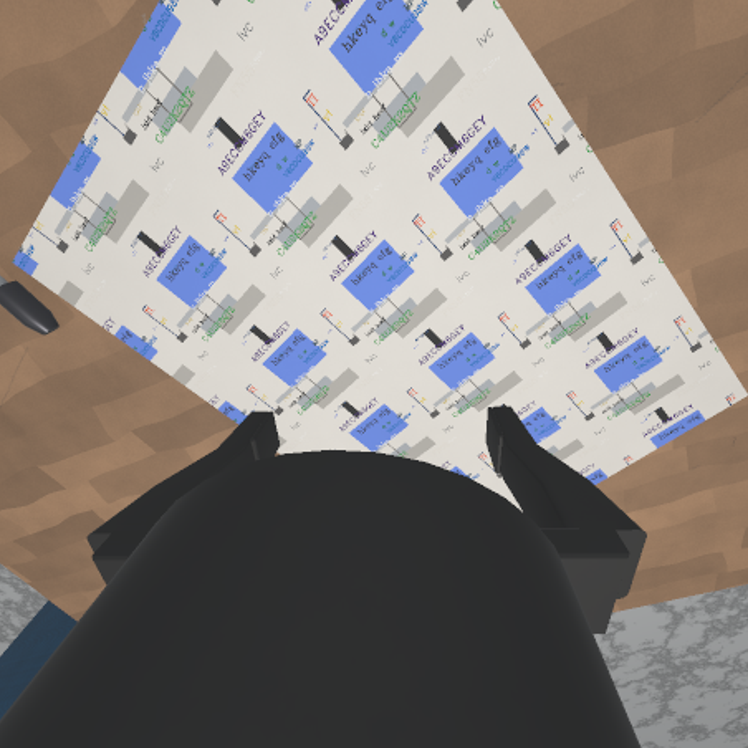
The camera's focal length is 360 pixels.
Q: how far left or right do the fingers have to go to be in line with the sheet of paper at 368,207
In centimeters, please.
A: Left: 0.9 cm
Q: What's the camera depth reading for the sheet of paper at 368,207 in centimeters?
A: Around 15.1 cm
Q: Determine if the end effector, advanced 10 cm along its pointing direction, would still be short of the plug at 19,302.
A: No
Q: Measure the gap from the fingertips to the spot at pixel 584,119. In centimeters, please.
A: Around 13.8 cm
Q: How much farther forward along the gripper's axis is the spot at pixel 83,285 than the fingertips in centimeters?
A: Around 6.6 cm
